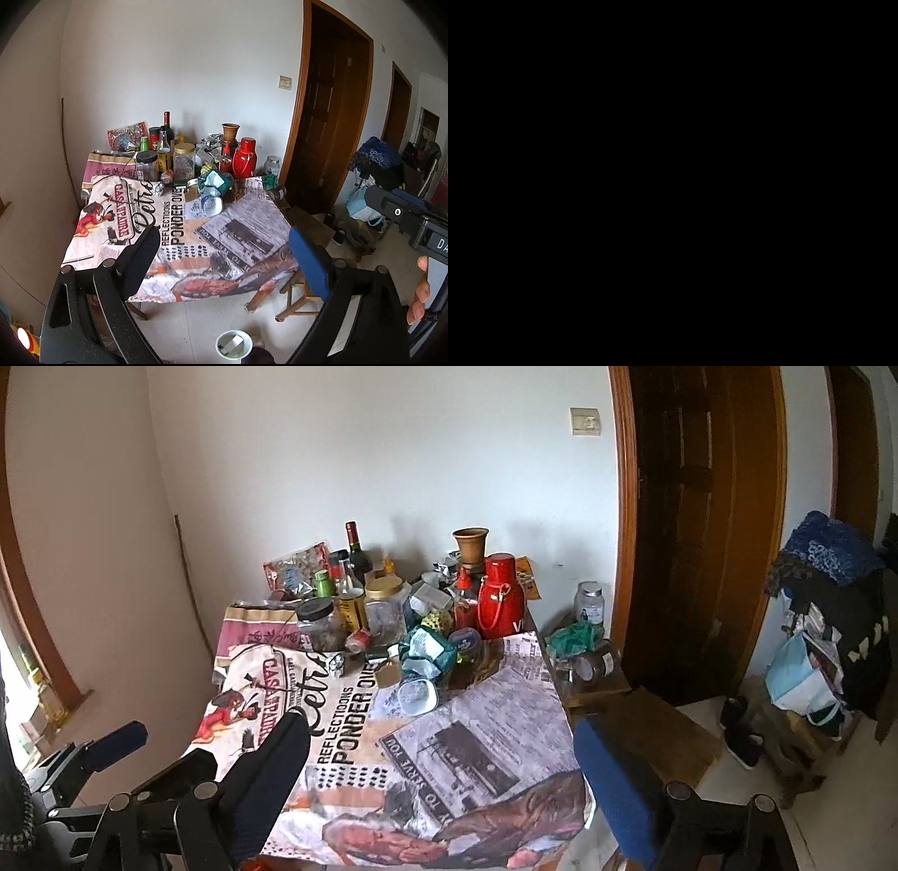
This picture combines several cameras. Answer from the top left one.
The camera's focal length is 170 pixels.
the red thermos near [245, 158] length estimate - 0.178 m.
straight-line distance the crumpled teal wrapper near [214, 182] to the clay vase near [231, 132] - 0.269 m.
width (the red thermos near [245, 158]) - 0.102 m.
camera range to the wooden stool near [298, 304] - 0.614 m.
